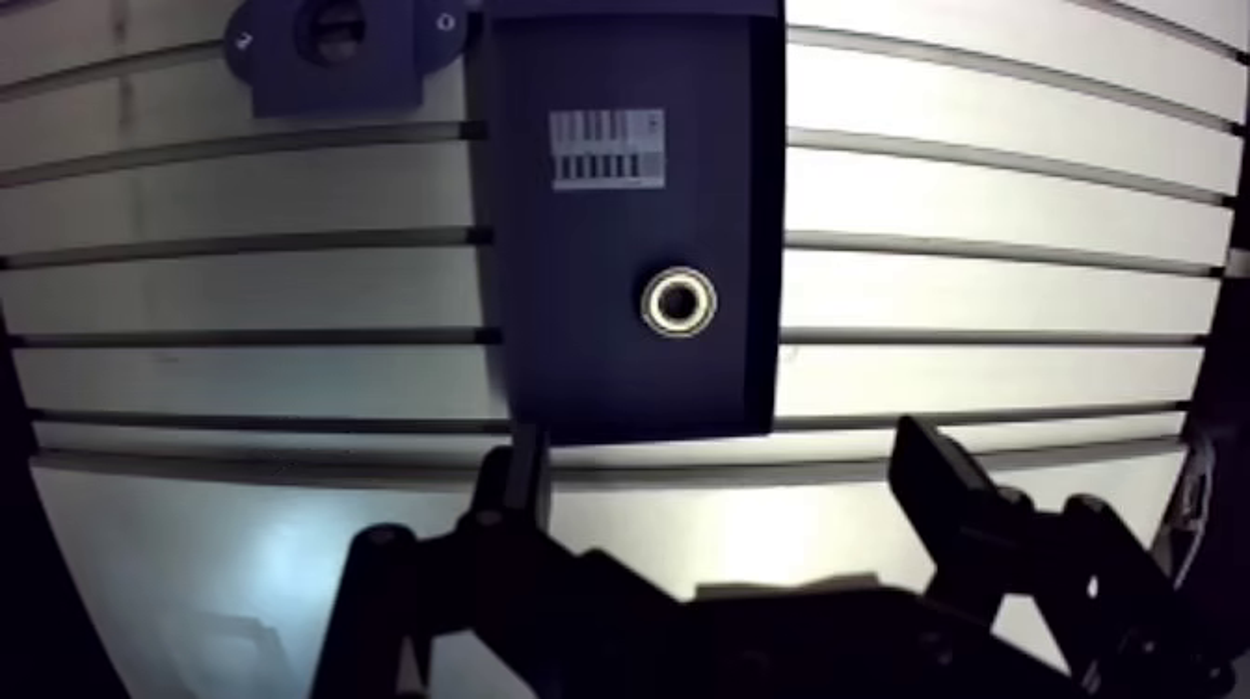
Sliding a ruler held flat across the picture from its top edge downward, which of the housing or the bearing does the ruler reach first? The housing.
Which edge of the image, right or left, should be trimmed inward to remove the housing while keeping the bearing? Left.
Pulling the housing toward the side edge of the photo it's farthest from: left or right? Right.
